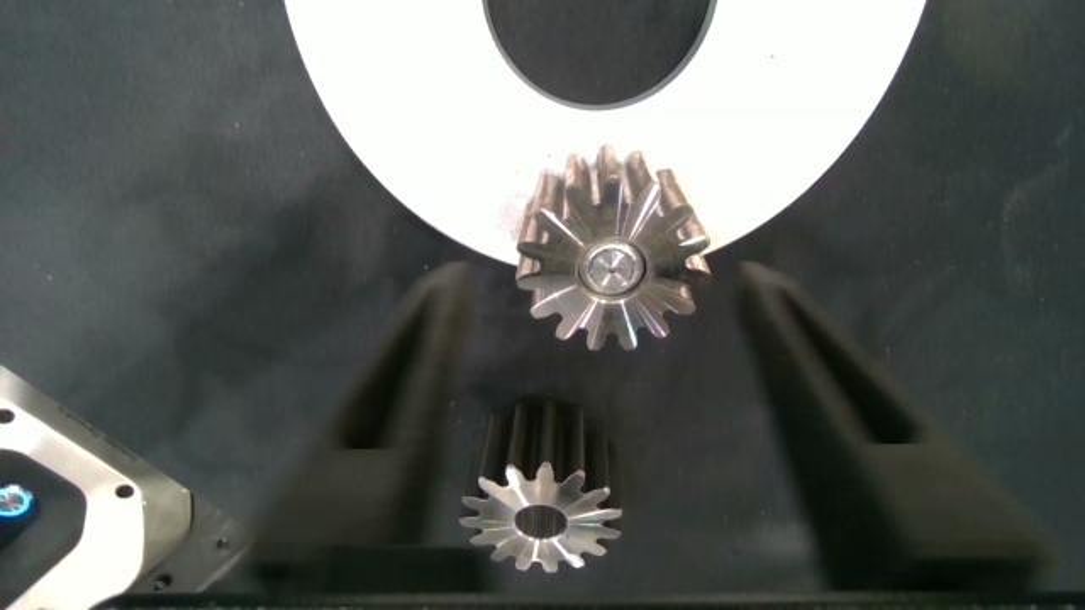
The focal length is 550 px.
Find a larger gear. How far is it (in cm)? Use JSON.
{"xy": [612, 234], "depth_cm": 11.4}
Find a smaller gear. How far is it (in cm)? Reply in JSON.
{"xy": [539, 517], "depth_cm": 17.1}
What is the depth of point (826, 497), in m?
0.08
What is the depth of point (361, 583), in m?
0.06
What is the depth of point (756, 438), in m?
0.19
